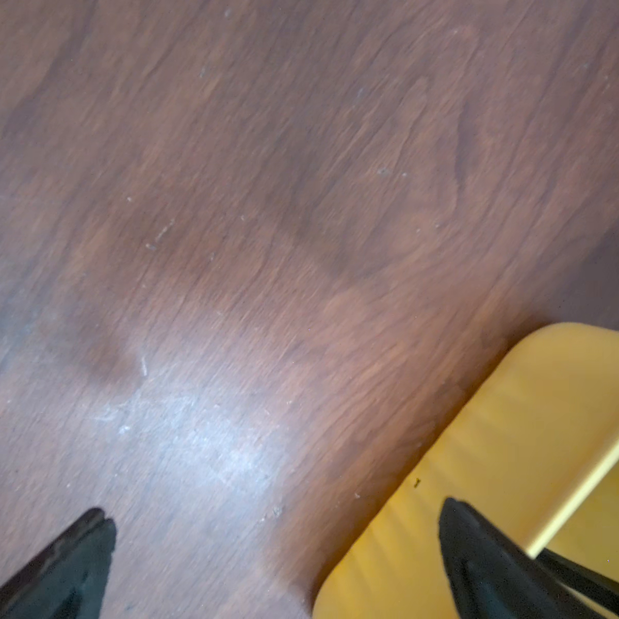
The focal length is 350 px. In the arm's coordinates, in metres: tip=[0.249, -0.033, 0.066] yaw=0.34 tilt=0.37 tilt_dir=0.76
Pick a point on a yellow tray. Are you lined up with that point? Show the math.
Yellow tray: pixel (606, 445)
Where the gripper would land: (241, 404)
Error right in the picture ≈ 0.130 m
Error up in the picture ≈ -0.010 m
Picture right, in the arm's axes = (cos(yaw), sin(yaw)) = (cos(0.34), sin(0.34)) = (0.943, 0.333)
Picture up, in the arm's axes = (-sin(yaw), cos(yaw)) = (-0.333, 0.943)
Move = error right · picture right + error up · picture up = 0.130 · (0.943, 0.333) + (-0.010) · (-0.333, 0.943) = (0.126, 0.034) m
Goal = tip + move = (0.249, -0.033) + (0.126, 0.034) = (0.375, 0.001) m
Length of the move = √(0.126² + 0.034²) = 0.131 m
Lined up (within 0.02 m)? 0.131 ≥ 0.02, so no
